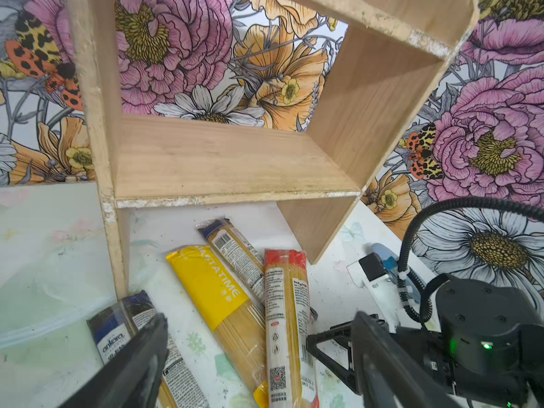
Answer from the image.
Input: So which is further, the spot at (59, 158) or the spot at (206, 285)?
Output: the spot at (59, 158)
Input: Is the spot at (29, 257) less than 0.83 m from the camera?
Output: yes
Input: Determine whether the spot at (227, 266) or the spot at (64, 340) is closer to the camera.
Output: the spot at (64, 340)
Input: Please determine how far apart the spot at (206, 285) and the spot at (29, 257) are. Round it.
Output: about 0.29 m
Input: What's the camera's distance to the spot at (412, 93)? Round it.
Output: about 0.33 m
Input: Where along the depth axis is the spot at (131, 187), counting from the camera? Round it.
Output: about 0.25 m
Input: How long would a straight line from the spot at (412, 93) to the spot at (131, 187) be? Round it.
Output: about 0.39 m
